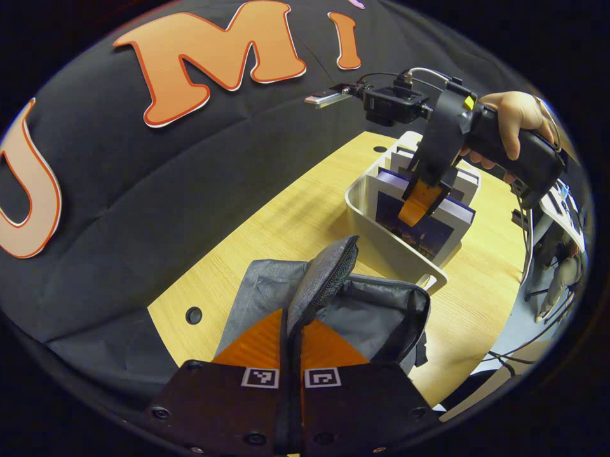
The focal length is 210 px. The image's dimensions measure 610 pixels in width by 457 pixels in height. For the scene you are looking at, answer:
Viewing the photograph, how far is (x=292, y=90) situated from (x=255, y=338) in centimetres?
53.2

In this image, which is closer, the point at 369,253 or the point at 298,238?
the point at 369,253

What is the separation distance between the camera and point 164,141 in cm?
25.9

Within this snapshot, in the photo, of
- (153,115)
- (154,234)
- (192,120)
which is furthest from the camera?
(154,234)

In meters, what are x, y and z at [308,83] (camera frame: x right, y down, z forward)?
(0.022, -0.425, 0.397)

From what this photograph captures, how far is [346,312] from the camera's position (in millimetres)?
351

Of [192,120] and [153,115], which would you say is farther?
[192,120]

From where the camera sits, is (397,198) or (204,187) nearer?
(397,198)

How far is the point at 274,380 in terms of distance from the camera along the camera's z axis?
0.056 m

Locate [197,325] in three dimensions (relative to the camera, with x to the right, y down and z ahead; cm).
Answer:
(-27.2, 28.8, 41.8)

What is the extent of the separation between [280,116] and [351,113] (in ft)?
1.176

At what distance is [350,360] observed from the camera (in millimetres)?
75

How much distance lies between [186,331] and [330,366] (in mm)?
529

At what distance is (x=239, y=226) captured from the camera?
586 mm

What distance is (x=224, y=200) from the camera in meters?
0.468

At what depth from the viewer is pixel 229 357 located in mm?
72

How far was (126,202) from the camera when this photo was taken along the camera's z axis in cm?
26.3

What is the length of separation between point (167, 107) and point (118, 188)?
0.592 ft

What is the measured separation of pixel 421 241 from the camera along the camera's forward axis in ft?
1.078

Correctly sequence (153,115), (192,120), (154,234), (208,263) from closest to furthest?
1. (153,115)
2. (192,120)
3. (154,234)
4. (208,263)

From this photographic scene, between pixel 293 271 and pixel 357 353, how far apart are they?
0.360 metres

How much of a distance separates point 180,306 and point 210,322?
0.118m

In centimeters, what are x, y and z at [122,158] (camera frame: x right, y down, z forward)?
(-29.4, -13.5, 21.1)
